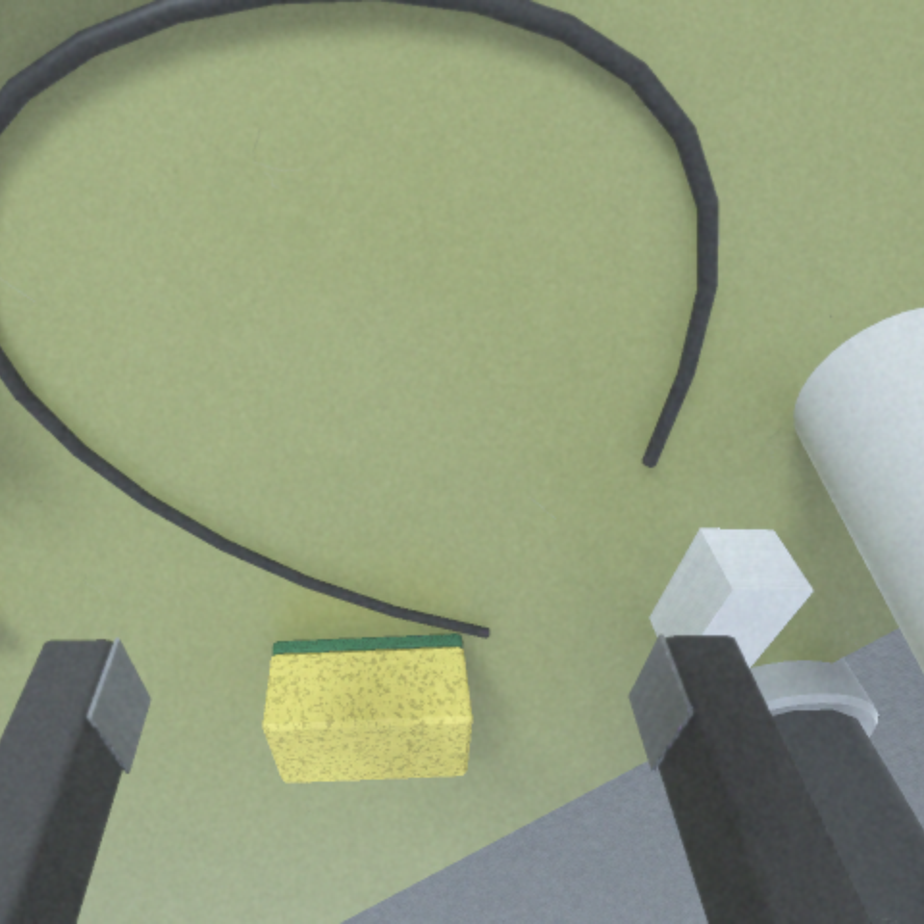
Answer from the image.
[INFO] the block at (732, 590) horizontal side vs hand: right
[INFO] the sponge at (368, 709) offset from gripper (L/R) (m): left 0.007
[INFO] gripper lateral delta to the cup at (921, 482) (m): right 0.124
